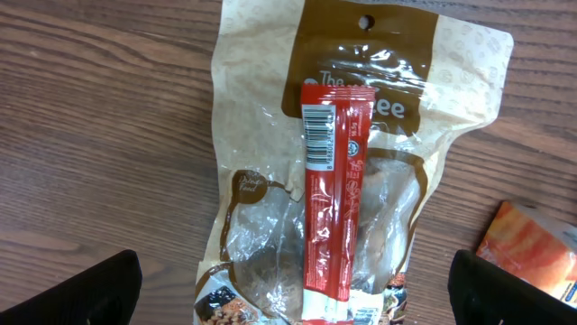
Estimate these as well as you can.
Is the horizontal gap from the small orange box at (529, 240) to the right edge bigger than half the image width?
no
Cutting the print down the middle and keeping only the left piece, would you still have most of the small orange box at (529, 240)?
no
